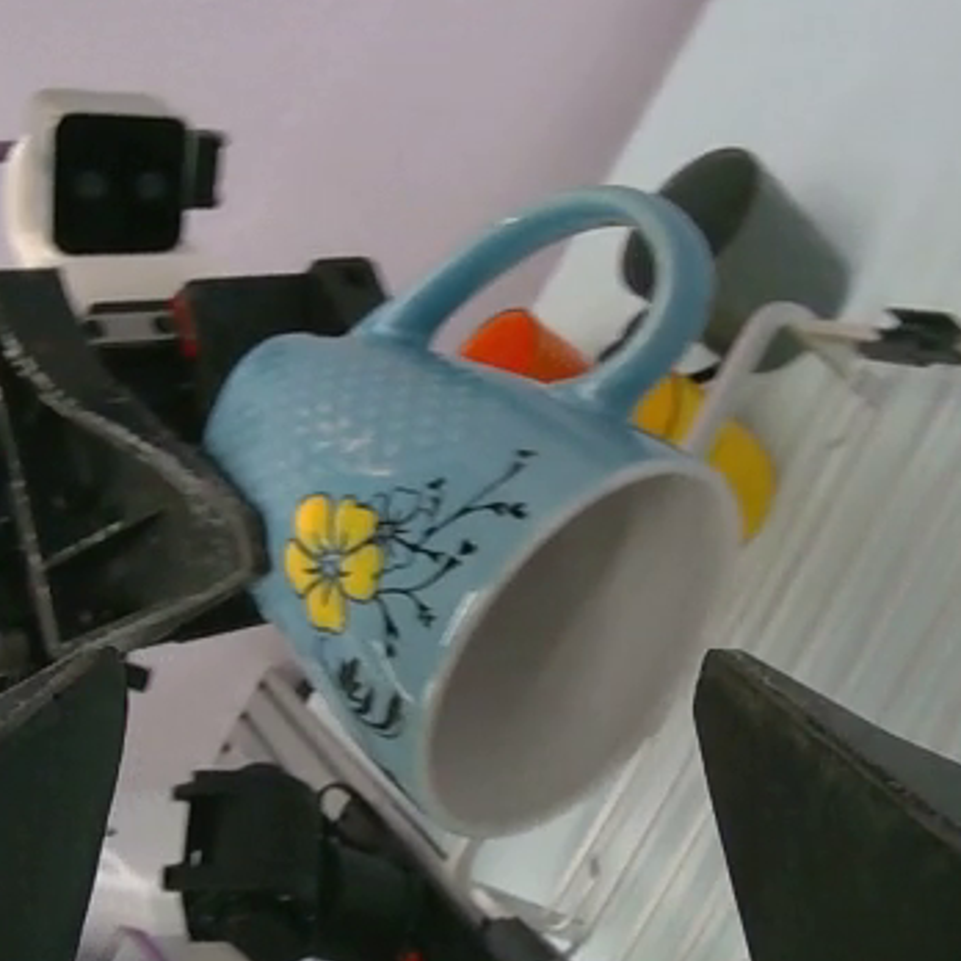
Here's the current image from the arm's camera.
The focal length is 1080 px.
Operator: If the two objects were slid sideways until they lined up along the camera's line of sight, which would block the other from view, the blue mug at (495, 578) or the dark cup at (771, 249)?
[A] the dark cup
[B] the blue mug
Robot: B
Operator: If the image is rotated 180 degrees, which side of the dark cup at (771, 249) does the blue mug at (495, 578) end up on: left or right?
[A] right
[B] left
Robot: A
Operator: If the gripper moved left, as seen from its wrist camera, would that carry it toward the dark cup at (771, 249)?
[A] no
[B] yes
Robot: A
